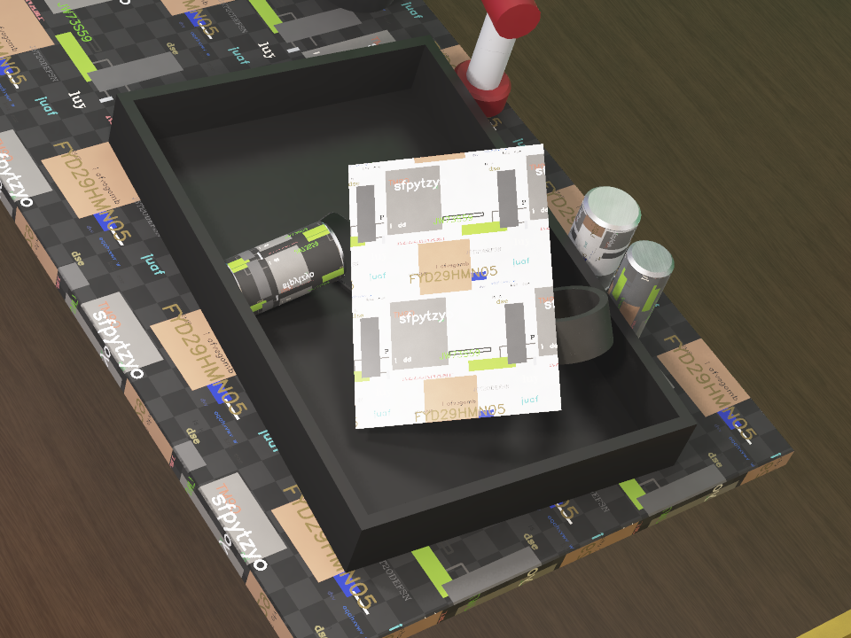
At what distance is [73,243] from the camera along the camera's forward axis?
2.125 m

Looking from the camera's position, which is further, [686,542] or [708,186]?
[708,186]

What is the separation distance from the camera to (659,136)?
3874 mm

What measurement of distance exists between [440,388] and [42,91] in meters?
0.599

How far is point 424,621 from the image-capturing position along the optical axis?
1937 millimetres

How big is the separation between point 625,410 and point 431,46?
0.508 m

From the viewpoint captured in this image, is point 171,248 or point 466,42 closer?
point 171,248

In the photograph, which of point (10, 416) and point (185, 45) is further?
point (10, 416)

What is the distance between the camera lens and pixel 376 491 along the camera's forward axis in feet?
6.588

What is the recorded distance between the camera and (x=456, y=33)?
3.928 metres

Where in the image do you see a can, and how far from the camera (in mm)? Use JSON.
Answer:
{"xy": [605, 229], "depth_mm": 2164}

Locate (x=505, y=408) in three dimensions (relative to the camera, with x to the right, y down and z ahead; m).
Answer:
(0.081, 0.090, 2.011)

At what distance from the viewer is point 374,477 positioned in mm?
2019

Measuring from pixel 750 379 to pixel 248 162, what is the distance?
1.505 metres

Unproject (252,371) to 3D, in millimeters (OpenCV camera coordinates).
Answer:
(-176, 54, 2026)

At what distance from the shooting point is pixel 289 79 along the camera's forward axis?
227.8 centimetres

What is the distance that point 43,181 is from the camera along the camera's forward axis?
217.2cm

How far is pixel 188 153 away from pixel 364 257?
0.279 m
